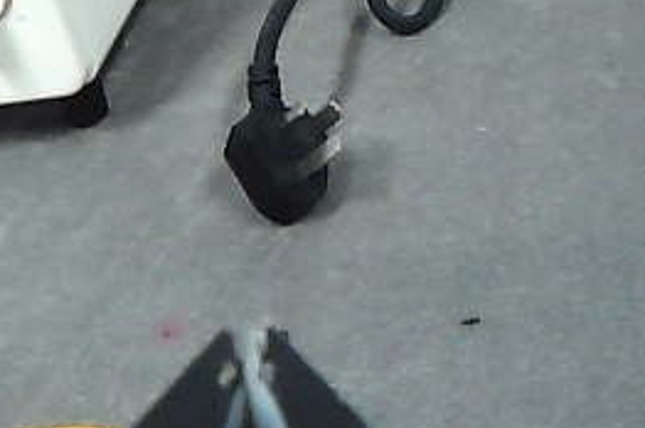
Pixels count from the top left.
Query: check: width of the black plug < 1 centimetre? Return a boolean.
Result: False
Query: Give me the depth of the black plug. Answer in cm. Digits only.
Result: 34.7
